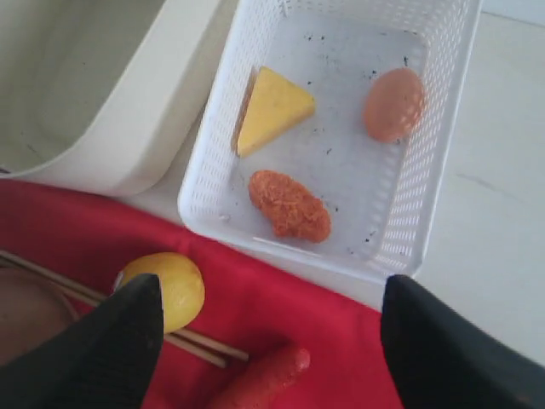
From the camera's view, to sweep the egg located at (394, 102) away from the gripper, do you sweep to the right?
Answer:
yes
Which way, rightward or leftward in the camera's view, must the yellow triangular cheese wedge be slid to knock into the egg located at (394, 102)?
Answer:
rightward
